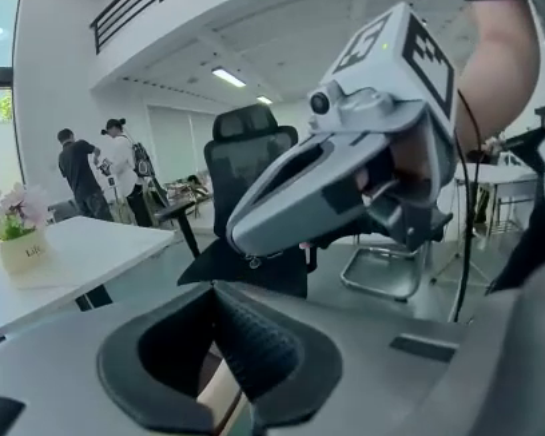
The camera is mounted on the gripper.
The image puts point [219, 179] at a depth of 1.05 m.
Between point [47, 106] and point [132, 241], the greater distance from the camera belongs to point [47, 106].
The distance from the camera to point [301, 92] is 5.27 m.
